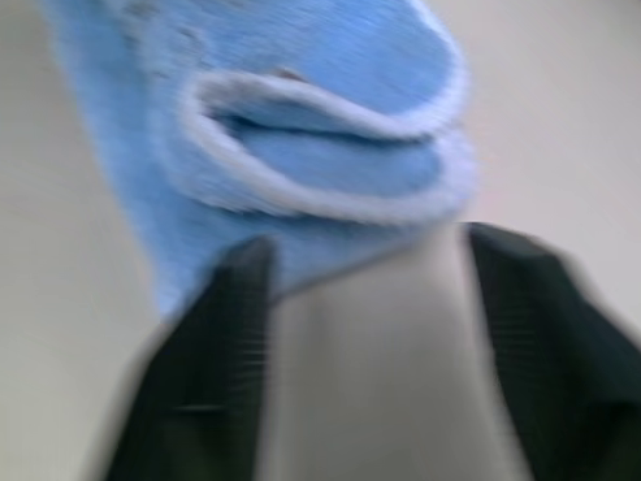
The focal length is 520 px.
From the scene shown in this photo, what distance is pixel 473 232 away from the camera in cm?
10.6

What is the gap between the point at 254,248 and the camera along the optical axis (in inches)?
3.72

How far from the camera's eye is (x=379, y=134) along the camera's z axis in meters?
0.143

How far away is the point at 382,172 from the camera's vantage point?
14.2 cm

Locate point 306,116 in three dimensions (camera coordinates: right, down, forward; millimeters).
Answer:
(-4, -33, 134)

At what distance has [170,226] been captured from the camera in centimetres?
13.0

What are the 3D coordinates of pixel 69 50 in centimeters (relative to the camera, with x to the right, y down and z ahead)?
(-7.5, -5.7, 15.1)

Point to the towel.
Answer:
(302, 76)

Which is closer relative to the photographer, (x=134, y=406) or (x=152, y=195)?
(x=134, y=406)

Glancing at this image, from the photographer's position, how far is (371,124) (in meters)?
0.141

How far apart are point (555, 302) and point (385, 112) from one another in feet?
0.311

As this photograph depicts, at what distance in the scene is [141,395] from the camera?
6.6 centimetres

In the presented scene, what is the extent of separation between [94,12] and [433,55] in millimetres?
106

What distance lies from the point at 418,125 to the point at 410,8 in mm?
48

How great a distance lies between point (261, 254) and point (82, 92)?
0.092 meters

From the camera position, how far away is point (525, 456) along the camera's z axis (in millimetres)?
80
